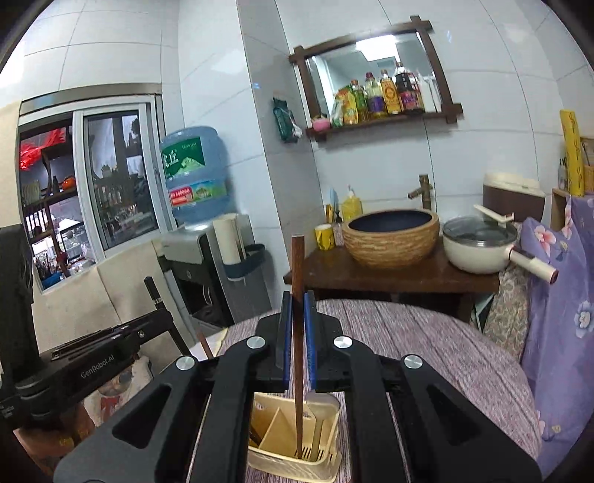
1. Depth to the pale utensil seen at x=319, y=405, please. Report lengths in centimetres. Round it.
The depth is 18 centimetres.
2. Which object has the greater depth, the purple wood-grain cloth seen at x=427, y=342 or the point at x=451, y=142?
The point at x=451, y=142.
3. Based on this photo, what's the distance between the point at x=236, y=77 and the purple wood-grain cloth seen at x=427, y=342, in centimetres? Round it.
~110 centimetres
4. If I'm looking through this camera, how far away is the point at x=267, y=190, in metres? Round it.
0.87 metres, roughly.
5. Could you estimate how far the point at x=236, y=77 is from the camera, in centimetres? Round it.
The point at x=236, y=77 sits about 75 centimetres away.
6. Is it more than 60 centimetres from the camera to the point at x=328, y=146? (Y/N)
Y
